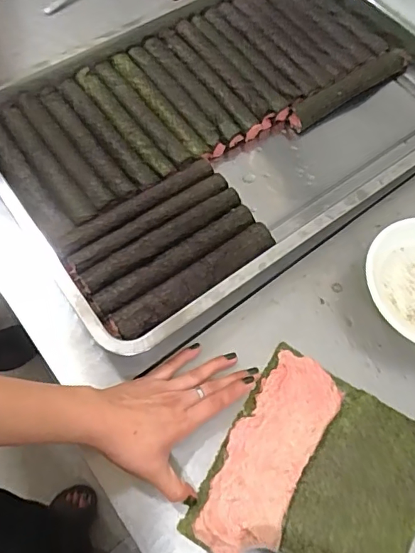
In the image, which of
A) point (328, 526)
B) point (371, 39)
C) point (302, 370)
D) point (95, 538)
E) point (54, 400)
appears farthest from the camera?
point (95, 538)

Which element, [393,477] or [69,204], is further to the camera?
[69,204]

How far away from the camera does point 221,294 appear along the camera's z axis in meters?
0.474

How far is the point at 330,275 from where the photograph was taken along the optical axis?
542 millimetres

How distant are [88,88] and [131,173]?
0.148 m

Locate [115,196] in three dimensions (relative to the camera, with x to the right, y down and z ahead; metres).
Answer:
(-0.106, -0.092, 0.540)

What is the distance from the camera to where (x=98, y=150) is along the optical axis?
1.830 feet

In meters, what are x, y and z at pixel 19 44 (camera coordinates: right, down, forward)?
(-0.273, -0.336, 0.664)

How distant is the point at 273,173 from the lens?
1.948 ft

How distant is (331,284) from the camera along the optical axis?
538 mm

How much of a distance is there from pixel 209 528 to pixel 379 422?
0.188 metres

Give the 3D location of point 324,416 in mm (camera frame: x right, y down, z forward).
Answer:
(111, 133, 470)

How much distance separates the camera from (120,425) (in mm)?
407

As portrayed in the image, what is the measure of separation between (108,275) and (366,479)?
316 millimetres

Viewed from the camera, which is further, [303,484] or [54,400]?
[303,484]

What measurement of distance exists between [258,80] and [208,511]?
1.666ft

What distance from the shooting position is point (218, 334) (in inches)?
19.73

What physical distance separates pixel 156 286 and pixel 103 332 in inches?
3.03

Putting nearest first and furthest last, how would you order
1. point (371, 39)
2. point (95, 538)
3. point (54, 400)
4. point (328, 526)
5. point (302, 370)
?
point (54, 400) → point (328, 526) → point (302, 370) → point (371, 39) → point (95, 538)

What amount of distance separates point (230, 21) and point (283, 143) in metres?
0.201

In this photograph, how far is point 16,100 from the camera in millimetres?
576

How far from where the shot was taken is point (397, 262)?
1.782 ft

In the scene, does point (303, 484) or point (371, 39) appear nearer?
point (303, 484)
